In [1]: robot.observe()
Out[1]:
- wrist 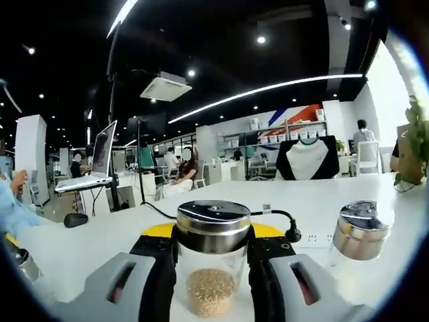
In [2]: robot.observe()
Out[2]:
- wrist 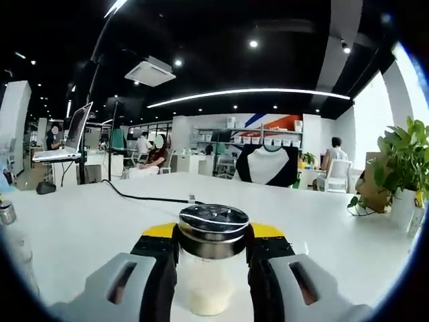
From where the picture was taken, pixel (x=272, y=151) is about 0.9 m away.
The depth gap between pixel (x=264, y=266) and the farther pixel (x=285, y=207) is 0.4 m.
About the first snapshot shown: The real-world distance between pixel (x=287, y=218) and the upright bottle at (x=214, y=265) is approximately 0.3 m.
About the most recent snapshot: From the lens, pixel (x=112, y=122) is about 1.4 m away.
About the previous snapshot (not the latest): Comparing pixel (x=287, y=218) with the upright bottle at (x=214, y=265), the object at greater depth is pixel (x=287, y=218).
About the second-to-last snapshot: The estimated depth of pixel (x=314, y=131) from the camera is 3.5 m.
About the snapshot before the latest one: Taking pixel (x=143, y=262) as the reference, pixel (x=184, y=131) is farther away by 5.5 m.
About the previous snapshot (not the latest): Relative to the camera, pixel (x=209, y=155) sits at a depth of 5.5 m.
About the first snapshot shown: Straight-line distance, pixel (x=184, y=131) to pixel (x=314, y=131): 4.8 m.
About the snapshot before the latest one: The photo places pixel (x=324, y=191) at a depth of 0.4 m.
